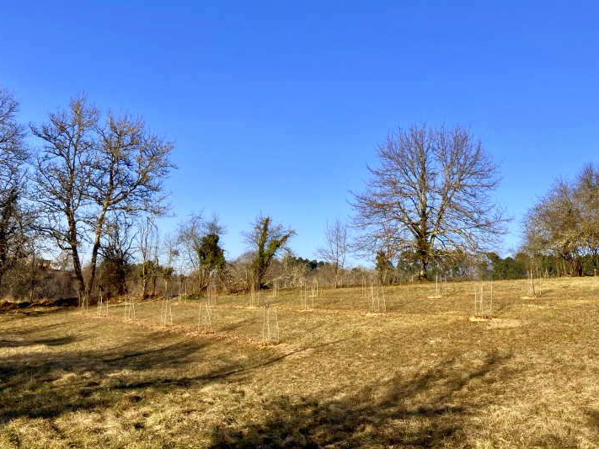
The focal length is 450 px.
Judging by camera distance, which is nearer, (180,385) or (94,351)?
(180,385)

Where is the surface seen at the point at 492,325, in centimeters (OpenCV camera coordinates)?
(459, 241, 1053)

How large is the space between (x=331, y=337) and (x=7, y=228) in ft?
60.3

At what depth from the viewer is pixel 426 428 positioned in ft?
16.4

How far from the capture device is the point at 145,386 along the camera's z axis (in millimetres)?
7231

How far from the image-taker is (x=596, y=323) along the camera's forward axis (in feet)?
31.4

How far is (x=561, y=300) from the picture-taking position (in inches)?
521

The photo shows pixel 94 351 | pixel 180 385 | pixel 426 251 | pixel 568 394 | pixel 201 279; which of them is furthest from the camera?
pixel 201 279

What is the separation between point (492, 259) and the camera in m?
25.7

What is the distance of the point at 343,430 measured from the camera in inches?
202

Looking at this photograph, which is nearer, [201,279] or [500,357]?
[500,357]

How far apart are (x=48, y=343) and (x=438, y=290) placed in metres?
14.4

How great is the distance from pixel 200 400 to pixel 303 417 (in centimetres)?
158

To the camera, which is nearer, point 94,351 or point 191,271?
point 94,351

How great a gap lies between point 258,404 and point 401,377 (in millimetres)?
2593

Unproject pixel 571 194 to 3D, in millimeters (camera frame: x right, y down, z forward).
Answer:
(19062, -2120, 30638)

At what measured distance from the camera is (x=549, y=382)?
6327 mm

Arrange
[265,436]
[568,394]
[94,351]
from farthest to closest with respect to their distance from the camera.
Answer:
[94,351] → [568,394] → [265,436]

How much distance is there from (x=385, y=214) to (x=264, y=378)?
18136 millimetres

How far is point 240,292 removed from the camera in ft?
94.0

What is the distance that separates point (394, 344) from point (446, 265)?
1605 centimetres

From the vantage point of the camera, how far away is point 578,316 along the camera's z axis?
10503mm

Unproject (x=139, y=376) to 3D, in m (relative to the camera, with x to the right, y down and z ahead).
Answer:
(-2.72, 2.61, 7.94)
